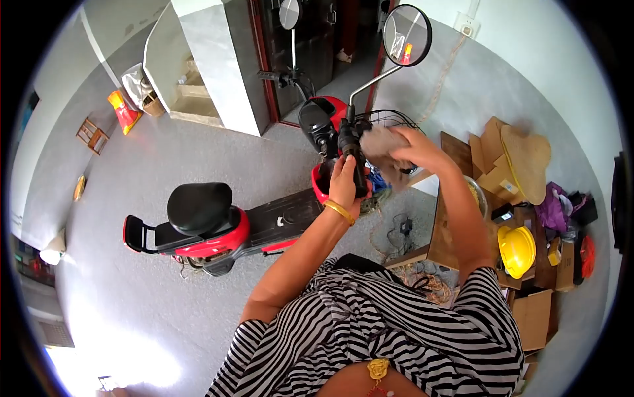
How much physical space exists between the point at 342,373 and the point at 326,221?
22.0 centimetres

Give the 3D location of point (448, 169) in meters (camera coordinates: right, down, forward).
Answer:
(0.213, -0.053, 0.279)

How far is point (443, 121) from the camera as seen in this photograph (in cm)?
83.3

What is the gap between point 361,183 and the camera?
0.344 meters

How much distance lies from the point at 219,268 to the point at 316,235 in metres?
0.882

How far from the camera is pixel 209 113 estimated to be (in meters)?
1.429

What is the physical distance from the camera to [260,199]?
4.522ft

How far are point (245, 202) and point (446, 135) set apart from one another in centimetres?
135.6

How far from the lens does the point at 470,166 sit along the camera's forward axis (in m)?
0.797

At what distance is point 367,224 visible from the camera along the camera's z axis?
132.6 cm

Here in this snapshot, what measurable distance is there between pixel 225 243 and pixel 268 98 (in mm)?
1110

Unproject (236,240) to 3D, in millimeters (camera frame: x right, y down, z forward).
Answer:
(-411, 188, 936)

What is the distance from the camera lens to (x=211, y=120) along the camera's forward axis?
150.1 centimetres

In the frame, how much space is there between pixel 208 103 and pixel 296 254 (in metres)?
1.604

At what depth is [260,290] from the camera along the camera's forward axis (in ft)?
1.005

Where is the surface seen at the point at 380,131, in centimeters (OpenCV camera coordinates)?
(10.8, -12.4, 33.1)

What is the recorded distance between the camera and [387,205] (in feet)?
4.515

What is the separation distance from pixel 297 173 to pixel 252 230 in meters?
0.593
